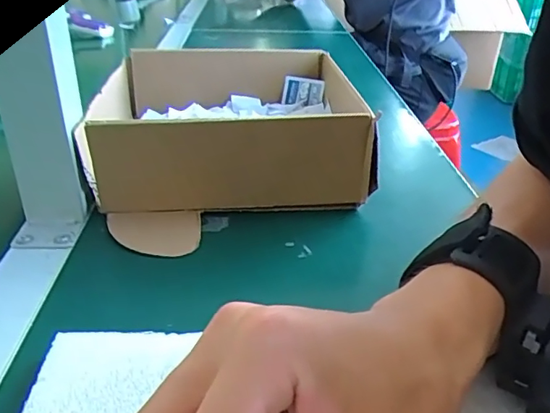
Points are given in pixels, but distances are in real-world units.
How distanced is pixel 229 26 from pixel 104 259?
2.514 feet

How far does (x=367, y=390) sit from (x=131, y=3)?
1.505 m

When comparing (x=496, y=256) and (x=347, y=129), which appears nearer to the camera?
(x=496, y=256)

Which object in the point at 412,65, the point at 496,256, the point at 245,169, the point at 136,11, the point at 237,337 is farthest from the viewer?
the point at 136,11

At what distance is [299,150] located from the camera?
1.243 ft

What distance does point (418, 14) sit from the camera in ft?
4.123

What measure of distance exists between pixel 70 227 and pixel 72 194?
2.3 centimetres

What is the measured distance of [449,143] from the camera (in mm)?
1447

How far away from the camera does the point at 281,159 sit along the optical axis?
37.9cm

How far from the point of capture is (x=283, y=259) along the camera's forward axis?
35.1cm

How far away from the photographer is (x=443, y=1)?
125.3 centimetres

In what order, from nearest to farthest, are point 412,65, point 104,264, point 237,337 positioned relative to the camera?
point 237,337
point 104,264
point 412,65

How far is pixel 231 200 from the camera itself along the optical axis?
15.36 inches

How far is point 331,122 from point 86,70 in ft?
2.636

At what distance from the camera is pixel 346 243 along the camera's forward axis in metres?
0.362

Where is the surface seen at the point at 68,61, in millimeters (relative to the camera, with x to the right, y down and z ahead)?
(-143, -100, 367)

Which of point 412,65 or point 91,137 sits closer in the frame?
point 91,137

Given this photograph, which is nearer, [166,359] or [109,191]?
[166,359]

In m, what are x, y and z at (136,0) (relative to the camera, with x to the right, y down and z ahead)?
(-0.384, -0.570, 1.467)

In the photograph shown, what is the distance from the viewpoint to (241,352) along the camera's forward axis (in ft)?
0.479

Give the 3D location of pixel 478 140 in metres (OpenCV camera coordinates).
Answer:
(0.959, -0.312, 2.496)

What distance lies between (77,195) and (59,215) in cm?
2.0

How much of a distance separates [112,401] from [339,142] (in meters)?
0.229
